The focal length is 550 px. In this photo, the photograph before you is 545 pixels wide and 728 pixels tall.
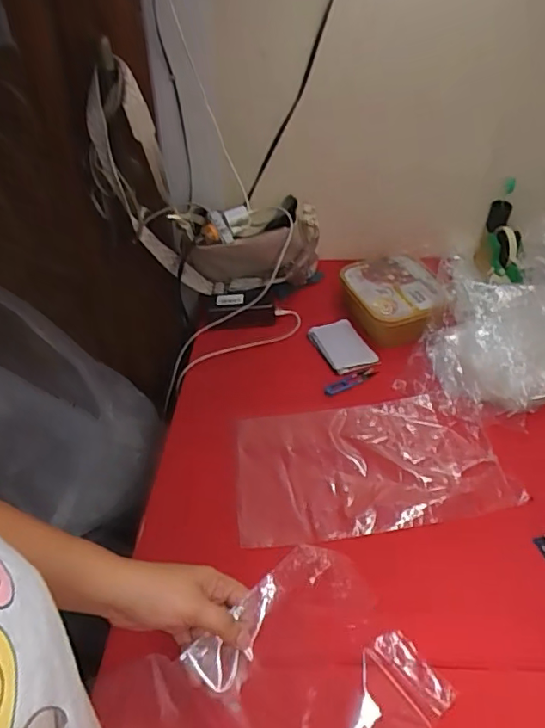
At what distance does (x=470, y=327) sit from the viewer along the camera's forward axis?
92.5 cm

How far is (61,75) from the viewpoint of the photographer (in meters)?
0.93

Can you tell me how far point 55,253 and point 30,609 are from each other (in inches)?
36.96

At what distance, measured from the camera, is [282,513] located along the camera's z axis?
0.75 meters

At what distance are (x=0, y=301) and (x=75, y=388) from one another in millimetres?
224

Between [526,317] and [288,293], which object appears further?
[288,293]

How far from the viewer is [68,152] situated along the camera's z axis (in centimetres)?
99.6

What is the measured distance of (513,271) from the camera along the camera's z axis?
1079 millimetres

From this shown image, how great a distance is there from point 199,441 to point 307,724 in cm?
41.1

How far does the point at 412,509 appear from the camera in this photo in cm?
73.5

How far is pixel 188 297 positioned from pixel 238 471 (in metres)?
0.48

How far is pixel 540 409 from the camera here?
34.22 inches

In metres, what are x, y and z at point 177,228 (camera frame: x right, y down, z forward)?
(-0.181, -0.258, 1.053)

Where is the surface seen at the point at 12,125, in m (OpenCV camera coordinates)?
(-0.466, -0.427, 0.989)

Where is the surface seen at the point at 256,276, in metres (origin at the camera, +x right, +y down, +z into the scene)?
(-0.033, -0.182, 1.153)

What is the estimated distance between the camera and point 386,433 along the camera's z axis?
854 mm

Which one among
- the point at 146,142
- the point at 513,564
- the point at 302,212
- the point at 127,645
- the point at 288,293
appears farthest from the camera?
the point at 288,293

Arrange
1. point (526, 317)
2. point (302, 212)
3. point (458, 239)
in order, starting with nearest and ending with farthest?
point (526, 317), point (302, 212), point (458, 239)

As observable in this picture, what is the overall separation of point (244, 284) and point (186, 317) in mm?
143

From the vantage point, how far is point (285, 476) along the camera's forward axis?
31.35 inches

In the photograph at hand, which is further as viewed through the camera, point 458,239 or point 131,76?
point 458,239

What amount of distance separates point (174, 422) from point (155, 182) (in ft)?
1.48

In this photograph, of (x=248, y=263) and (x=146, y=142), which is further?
(x=248, y=263)
